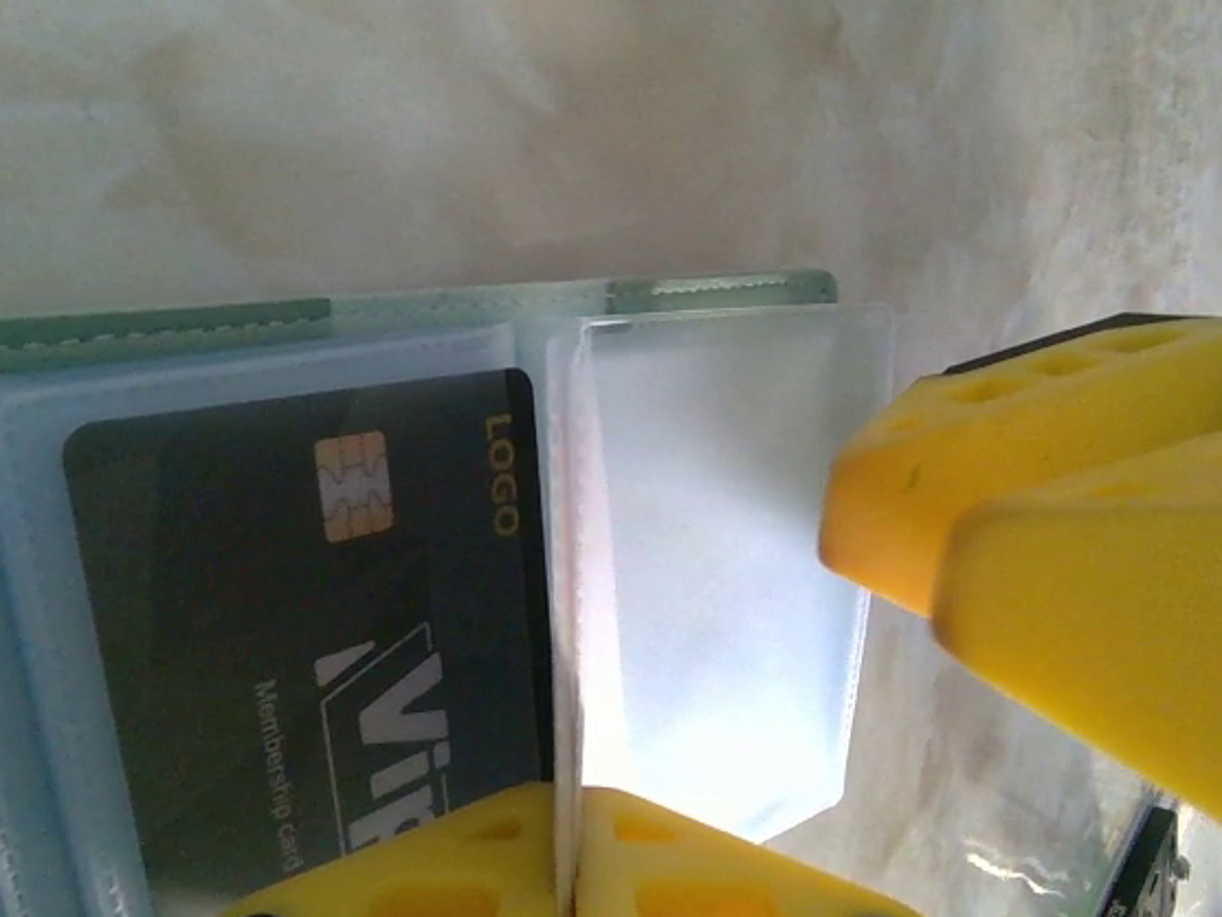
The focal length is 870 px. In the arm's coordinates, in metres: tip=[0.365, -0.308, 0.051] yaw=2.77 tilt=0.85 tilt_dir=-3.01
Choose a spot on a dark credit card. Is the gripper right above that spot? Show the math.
Dark credit card: pixel (313, 641)
Going straight down, the gripper lands at: (466, 782)
Error right in the picture ≈ -0.020 m
Error up in the picture ≈ 0.021 m
Picture right, in the arm's axes = (cos(yaw), sin(yaw)) = (cos(2.77), sin(2.77)) = (-0.932, 0.363)
Picture up, in the arm's axes = (-sin(yaw), cos(yaw)) = (-0.363, -0.932)
Move = error right × picture right + error up × picture up = -0.020 × (-0.932, 0.363) + 0.021 × (-0.363, -0.932) = (0.011, -0.027) m
New position = tip + move = (0.365, -0.308) + (0.011, -0.027) = (0.376, -0.335) m
Distance to move = √(0.011² + (-0.027)²) = 0.029 m
Lined up (within 0.02 m)? 0.029 ≥ 0.02, so no
